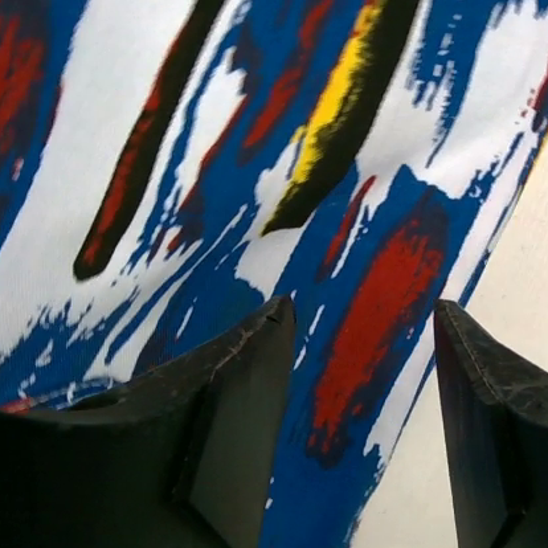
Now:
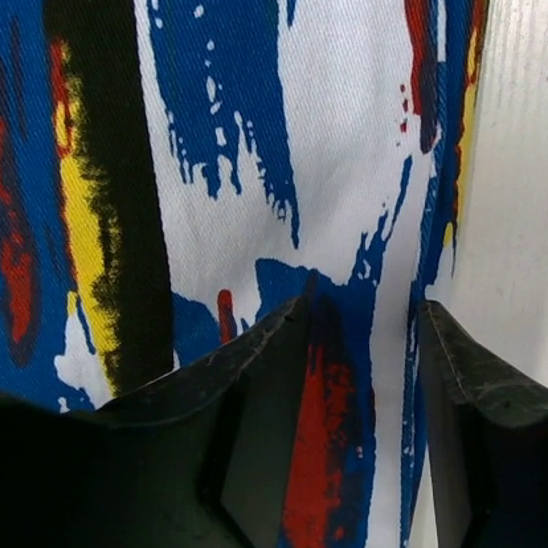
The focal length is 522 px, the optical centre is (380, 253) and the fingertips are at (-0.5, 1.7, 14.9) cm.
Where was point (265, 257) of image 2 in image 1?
[408, 164]
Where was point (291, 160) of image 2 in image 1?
[461, 104]
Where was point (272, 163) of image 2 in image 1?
[453, 100]
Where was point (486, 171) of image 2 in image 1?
[546, 157]
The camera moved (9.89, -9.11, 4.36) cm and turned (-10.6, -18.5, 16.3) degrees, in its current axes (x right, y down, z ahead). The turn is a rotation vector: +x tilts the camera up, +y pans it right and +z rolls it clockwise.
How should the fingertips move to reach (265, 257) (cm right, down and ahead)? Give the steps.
Same point in image 1: (408, 164)
Lens distortion: small
Without the rotation = (408, 164) rotated by (10.6, 18.5, -16.3) degrees = (545, 20)
Parallax in x = 545 - 265 = 280 px
Pixels from centre = 545 - 380 = 165 px
Depth = (focal length · move right - pixels from centre · move ahead) / parallax = (522 · 9.89 - 165 · 4.36) / 280 = (5162.58 - 719.4) / 280 = 4443.18 / 280 = 15.9 cm
Right of the camera = (x - centre x) · depth / focal length = (265 - 380) · 15.9 / 522 = -3.5 cm
Down from the camera = (y - centre y) · depth / focal length = (257 - 253) · 15.9 / 522 = 0.1 cm
Offset = (right, down, depth) - fingertips = (-3.5, 0.1, 15.9) - (-0.5, 1.7, 14.9) = (-3.0, -1.6, 1.0) cm
Between the fingers? no
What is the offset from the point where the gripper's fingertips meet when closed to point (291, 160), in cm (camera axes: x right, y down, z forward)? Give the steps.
Same point in image 1: (461, 104)
Lens distortion: small
Without the rotation = (461, 104) rotated by (10.6, 18.5, -16.3) degrees = (591, -76)
Parallax in x = 591 - 291 = 300 px
Pixels from centre = 591 - 380 = 211 px
Depth = (focal length · move right - pixels from centre · move ahead) / parallax = (522 · 9.89 - 211 · 4.36) / 300 = (5162.58 - 919.96) / 300 = 4242.62 / 300 = 14.1 cm
Right of the camera = (x - centre x) · depth / focal length = (291 - 380) · 14.1 / 522 = -2.4 cm
Down from the camera = (y - centre y) · depth / focal length = (160 - 253) · 14.1 / 522 = -2.5 cm
Offset = (right, down, depth) - fingertips = (-2.4, -2.5, 14.1) - (-0.5, 1.7, 14.9) = (-1.9, -4.2, -0.8) cm
Between the fingers? no
